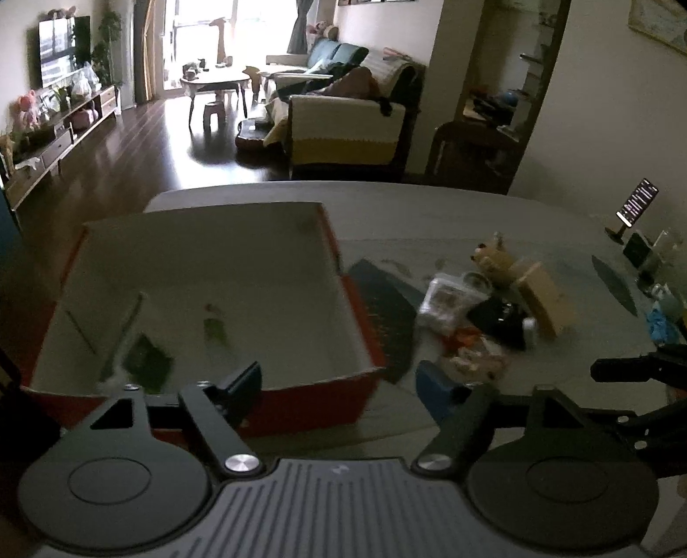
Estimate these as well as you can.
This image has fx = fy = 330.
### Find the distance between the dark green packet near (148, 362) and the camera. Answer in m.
0.276 m

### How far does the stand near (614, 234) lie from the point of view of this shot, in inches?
30.0 in

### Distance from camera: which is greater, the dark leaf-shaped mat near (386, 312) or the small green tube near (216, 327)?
The dark leaf-shaped mat

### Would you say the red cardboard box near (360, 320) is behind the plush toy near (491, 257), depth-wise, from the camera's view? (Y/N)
N

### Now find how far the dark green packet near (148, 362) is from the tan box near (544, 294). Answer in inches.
19.8 in

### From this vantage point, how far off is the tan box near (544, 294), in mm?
409 mm

